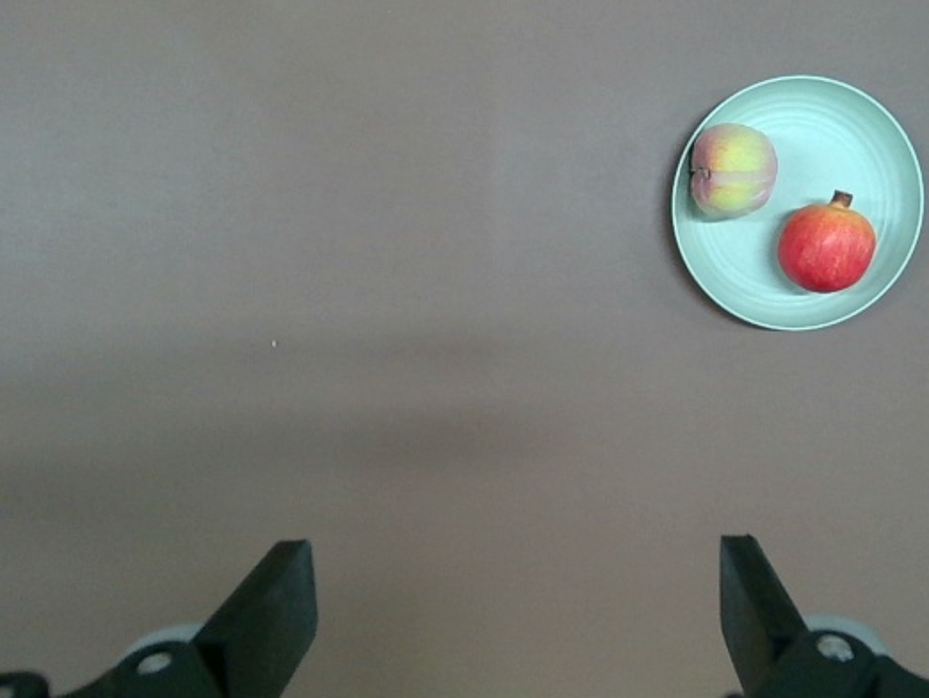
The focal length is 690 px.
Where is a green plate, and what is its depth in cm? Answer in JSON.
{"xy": [837, 139], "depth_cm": 62.9}
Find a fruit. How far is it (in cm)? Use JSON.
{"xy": [826, 250], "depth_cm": 57.8}
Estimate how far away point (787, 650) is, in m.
0.108
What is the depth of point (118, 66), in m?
0.631
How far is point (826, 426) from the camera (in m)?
0.652
